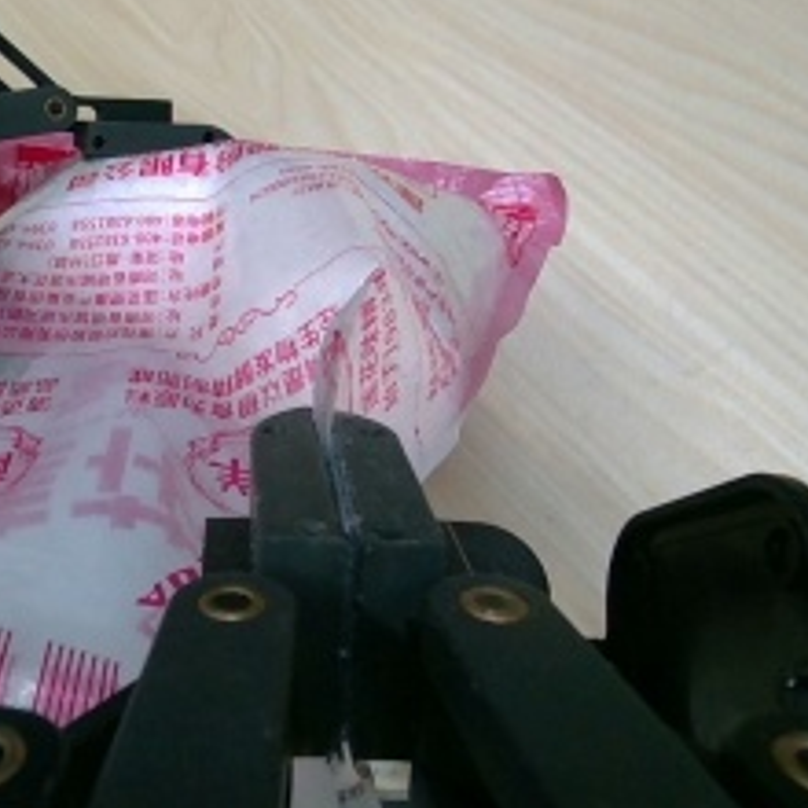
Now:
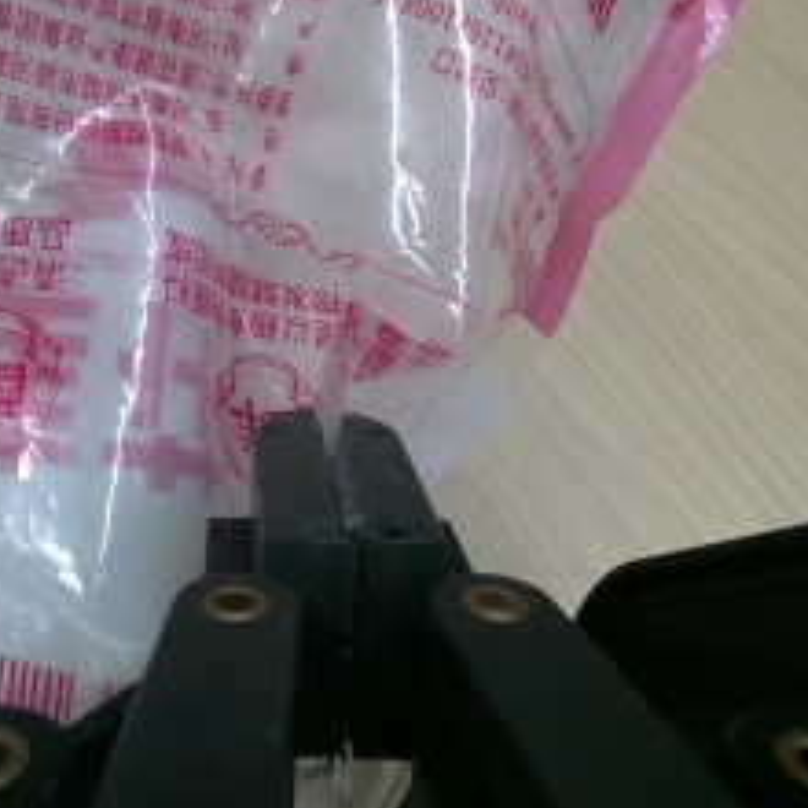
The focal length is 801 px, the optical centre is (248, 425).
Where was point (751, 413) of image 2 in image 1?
[791, 311]
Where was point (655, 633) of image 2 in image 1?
[662, 567]
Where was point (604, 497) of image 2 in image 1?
[662, 423]
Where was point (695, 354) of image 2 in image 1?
[727, 269]
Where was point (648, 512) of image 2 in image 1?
[706, 427]
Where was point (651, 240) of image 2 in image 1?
[665, 170]
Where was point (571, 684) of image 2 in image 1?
on the gripper
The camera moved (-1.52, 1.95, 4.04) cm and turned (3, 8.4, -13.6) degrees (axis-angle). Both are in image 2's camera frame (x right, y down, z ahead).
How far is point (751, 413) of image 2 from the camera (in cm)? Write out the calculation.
In image 1: (791, 311)
Lens distortion: small
With the camera's turn undone = (791, 311) rotated by (-3, -8.4, 13.6) degrees = (640, 467)
Parallax in x = 640 − 751 = -111 px
Pixels from centre = 640 − 248 = 392 px
Depth = (focal length × move right − pixels from centre × move ahead) ÷ parallax = (801 × (-1.52) − 392 × 4.04) ÷ (-111) = (-1217.52 − 1583.68) ÷ (-111) = -2801.2 ÷ (-111) = 25.2 cm
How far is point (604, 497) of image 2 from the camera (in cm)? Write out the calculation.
In image 1: (662, 423)
Lens distortion: small
With the camera's turn undone = (662, 423) rotated by (-3, -8.4, 13.6) degrees = (510, 542)
Parallax in x = 510 − 604 = -94 px
Pixels from centre = 510 − 248 = 262 px
Depth = (focal length × move right − pixels from centre × move ahead) ÷ parallax = (801 × (-1.52) − 262 × 4.04) ÷ (-94) = (-1217.52 − 1058.48) ÷ (-94) = -2276 ÷ (-94) = 24.2 cm
